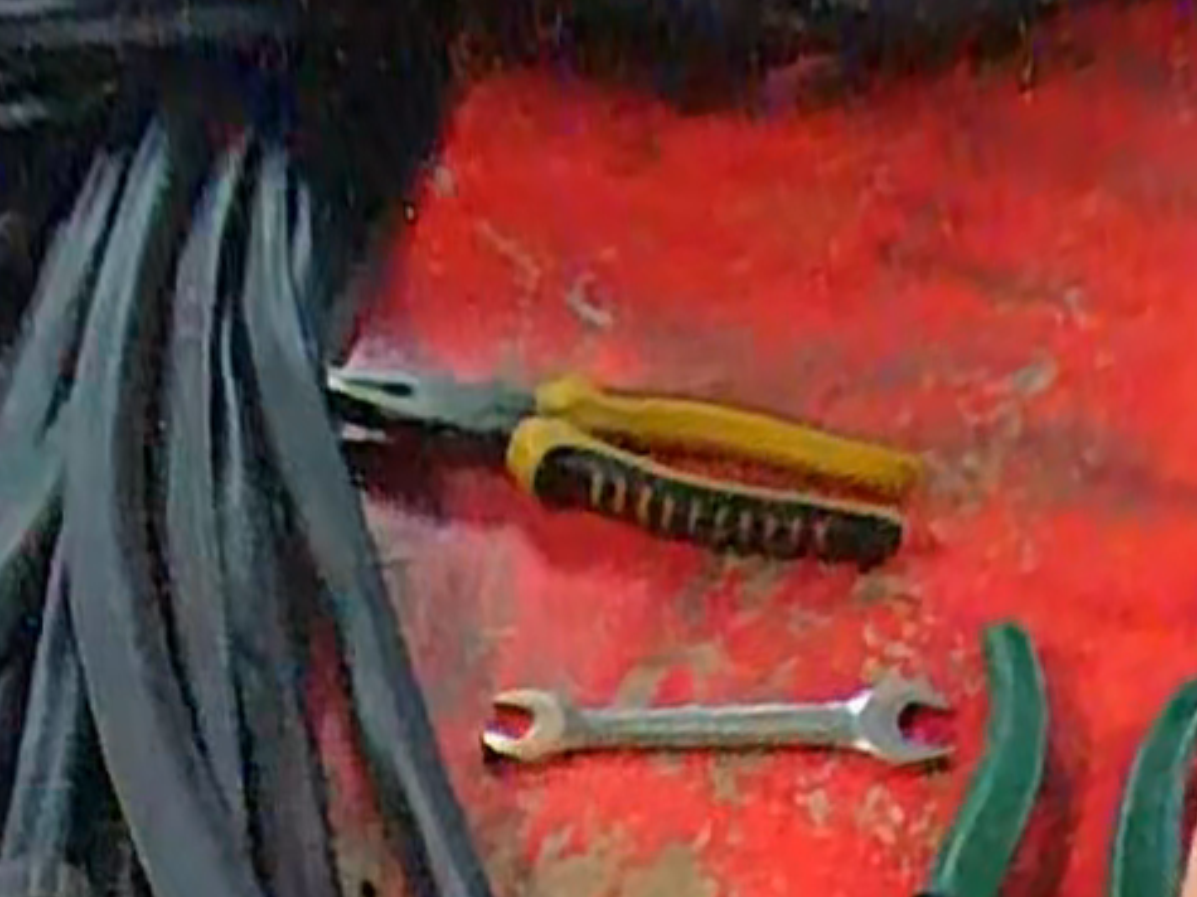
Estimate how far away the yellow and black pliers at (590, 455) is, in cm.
59.2
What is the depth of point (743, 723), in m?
0.520
